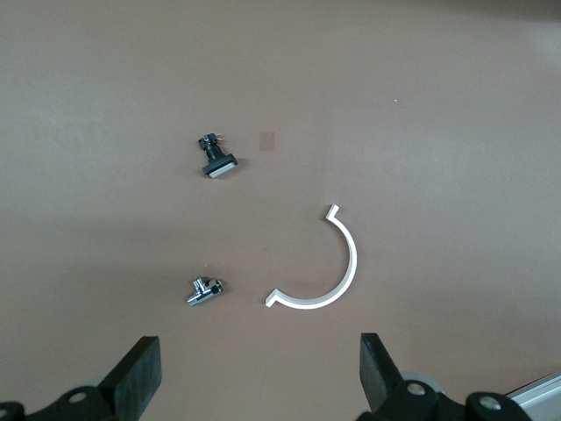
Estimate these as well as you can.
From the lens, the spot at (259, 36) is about 523 mm away.
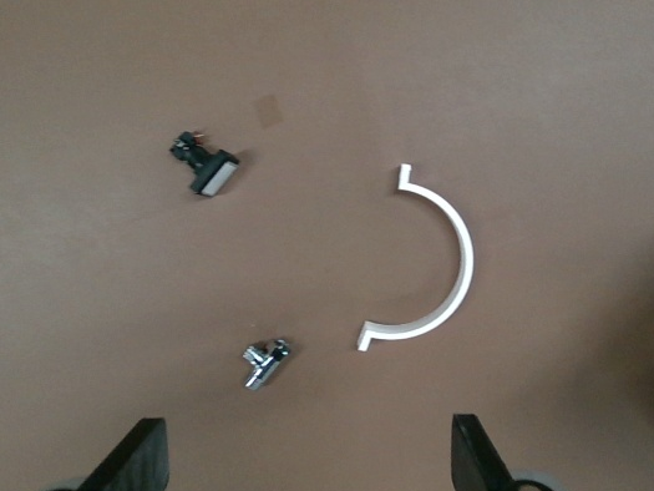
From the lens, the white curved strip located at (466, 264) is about 477 mm away.
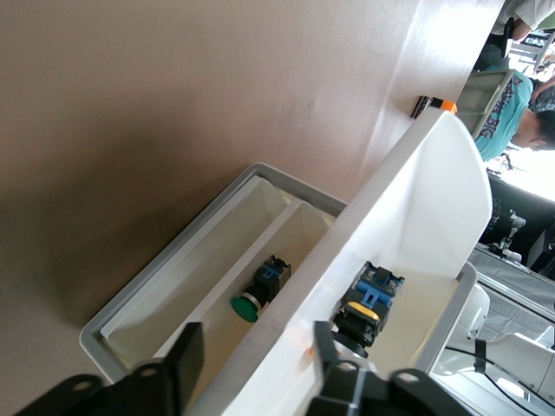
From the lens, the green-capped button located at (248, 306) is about 373 mm away.
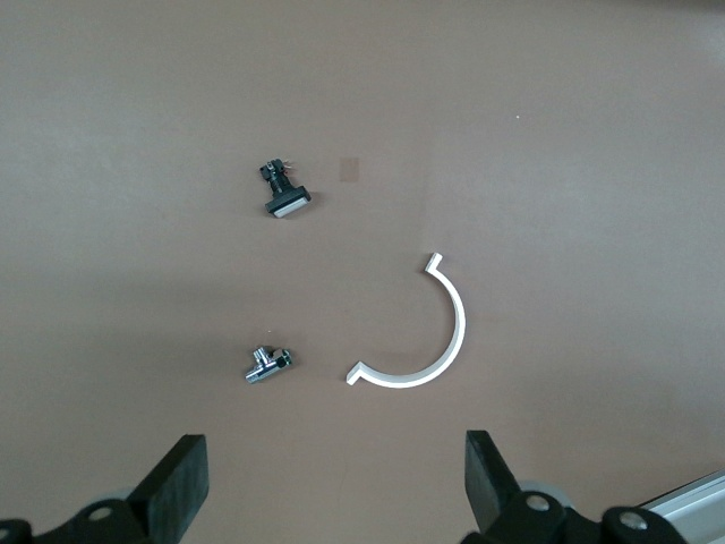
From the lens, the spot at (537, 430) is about 572 mm away.
